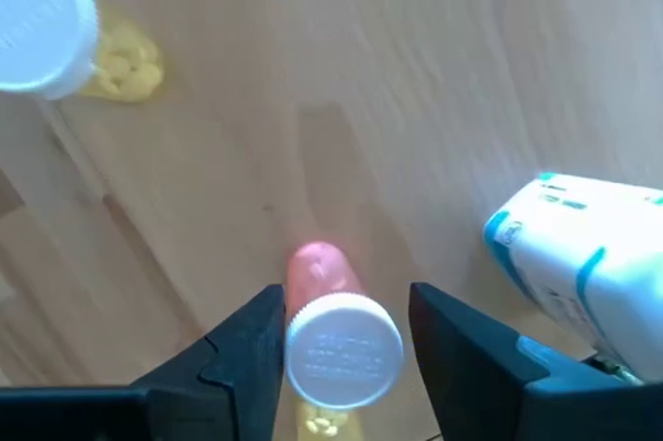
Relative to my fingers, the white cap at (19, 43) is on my left.
